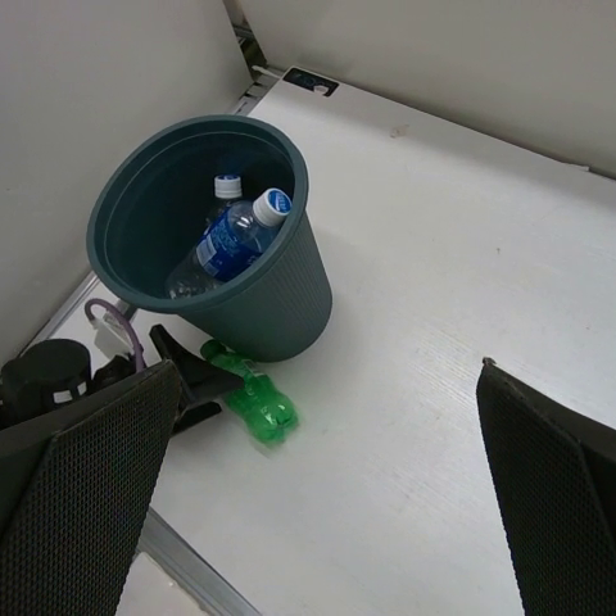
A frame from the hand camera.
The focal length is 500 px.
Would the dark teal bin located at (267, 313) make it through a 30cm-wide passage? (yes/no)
Yes.
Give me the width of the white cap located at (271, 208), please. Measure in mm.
36
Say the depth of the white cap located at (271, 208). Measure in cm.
45.6
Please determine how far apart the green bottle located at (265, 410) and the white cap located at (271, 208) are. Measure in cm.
26.2
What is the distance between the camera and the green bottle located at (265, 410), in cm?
60.8
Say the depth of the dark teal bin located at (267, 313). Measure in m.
0.533
